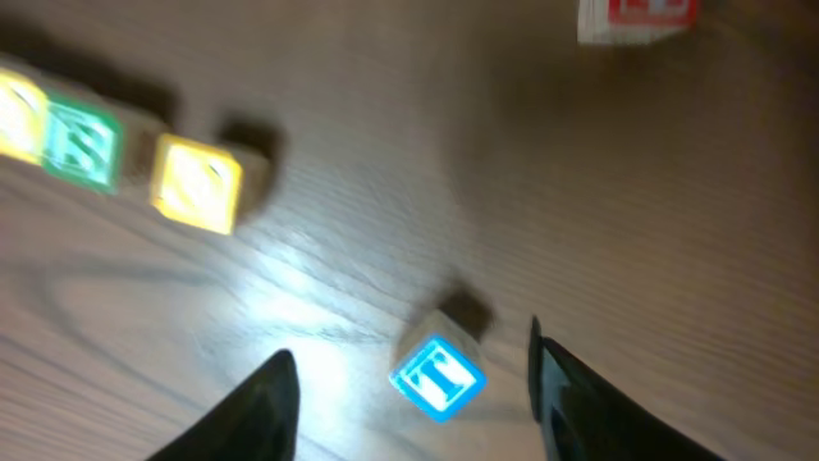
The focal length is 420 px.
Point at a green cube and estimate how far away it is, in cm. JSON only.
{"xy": [83, 129], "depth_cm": 15.9}
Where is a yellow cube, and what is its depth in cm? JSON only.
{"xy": [197, 173], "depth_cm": 16.1}
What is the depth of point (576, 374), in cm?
7.6
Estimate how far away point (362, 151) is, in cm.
18.6
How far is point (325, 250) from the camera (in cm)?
19.6
